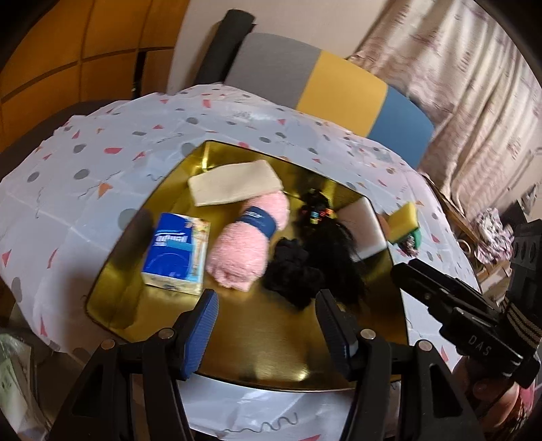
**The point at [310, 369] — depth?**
16.6 centimetres

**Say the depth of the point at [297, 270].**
18.9 centimetres

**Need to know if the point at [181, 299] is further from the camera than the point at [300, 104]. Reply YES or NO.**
NO

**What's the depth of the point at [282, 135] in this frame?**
53.8 centimetres

